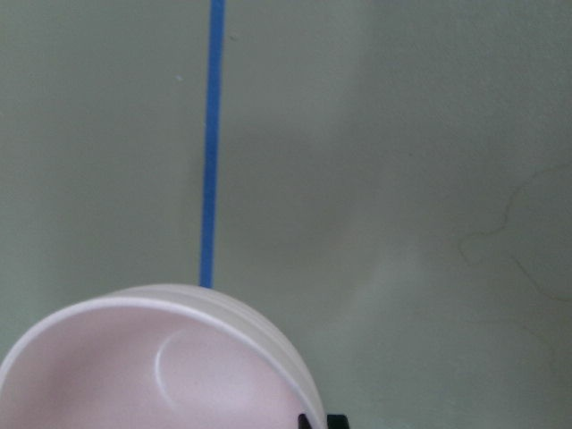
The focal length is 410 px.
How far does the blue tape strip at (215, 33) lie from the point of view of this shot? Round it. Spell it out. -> twenty-five centimetres
